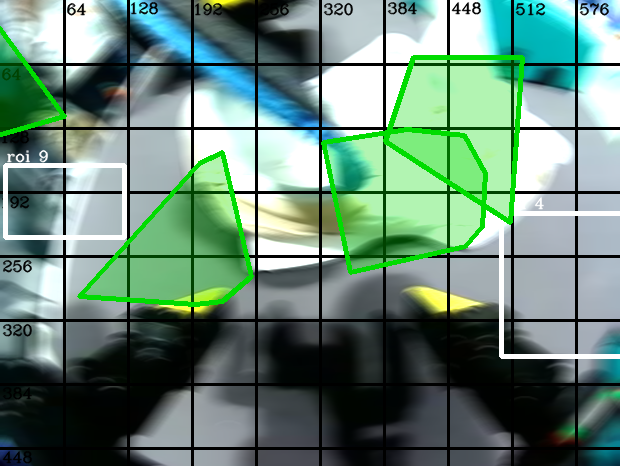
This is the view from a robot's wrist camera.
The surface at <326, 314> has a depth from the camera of 171 millimetres.
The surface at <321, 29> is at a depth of 343 millimetres.
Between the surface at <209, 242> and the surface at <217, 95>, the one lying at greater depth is the surface at <209, 242>.
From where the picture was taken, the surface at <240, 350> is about 167 millimetres away.
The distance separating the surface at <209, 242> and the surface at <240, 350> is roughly 92 millimetres.
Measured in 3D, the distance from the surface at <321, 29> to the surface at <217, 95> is 385 millimetres.
